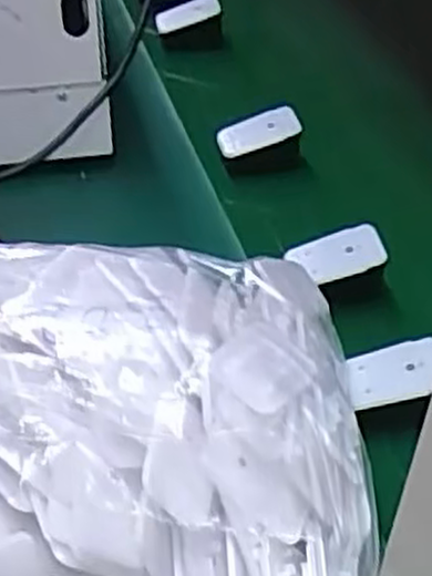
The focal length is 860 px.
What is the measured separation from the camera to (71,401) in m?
0.400

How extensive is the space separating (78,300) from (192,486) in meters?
0.122

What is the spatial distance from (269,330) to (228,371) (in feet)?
0.157

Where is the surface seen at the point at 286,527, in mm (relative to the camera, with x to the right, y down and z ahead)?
(34, 115, 404)

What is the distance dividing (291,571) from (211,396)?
94 mm

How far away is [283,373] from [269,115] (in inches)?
14.66

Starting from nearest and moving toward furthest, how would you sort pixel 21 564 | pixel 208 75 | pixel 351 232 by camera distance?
pixel 21 564 → pixel 351 232 → pixel 208 75

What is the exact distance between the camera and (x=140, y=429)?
393 mm

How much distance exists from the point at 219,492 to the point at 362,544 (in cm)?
7.8

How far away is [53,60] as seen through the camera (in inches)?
27.01

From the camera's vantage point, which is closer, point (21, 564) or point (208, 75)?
point (21, 564)

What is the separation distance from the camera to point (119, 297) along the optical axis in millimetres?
454

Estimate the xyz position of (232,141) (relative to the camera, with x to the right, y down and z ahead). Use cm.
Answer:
(1.3, -12.3, 75.6)

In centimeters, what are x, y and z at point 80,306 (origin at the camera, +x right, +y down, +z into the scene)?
(-7.1, 1.0, 44.8)

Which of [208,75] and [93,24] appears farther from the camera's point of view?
[208,75]

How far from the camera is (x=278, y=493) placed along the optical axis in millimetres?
404

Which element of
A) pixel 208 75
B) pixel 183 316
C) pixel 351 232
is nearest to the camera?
pixel 183 316

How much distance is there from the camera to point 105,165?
2.425ft

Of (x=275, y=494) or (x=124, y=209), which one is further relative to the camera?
(x=124, y=209)

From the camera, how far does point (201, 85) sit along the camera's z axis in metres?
0.994

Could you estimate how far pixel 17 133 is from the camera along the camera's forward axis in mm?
710

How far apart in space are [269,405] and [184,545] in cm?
7.8

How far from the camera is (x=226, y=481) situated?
15.46 inches
